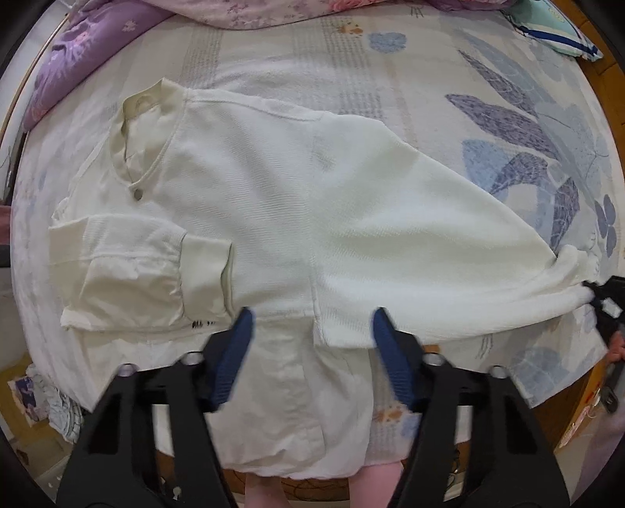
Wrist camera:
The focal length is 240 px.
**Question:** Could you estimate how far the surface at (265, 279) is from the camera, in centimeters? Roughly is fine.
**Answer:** 24 centimeters.

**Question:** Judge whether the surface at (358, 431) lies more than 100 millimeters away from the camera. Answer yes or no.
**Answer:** Yes.

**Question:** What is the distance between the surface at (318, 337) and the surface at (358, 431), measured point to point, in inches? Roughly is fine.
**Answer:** 6 inches.

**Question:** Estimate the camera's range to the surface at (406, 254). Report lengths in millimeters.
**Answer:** 237 millimeters.

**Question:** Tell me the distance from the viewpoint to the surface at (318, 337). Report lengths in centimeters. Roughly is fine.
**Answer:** 23 centimeters.

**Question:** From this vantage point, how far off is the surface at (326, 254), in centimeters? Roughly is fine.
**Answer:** 23 centimeters.

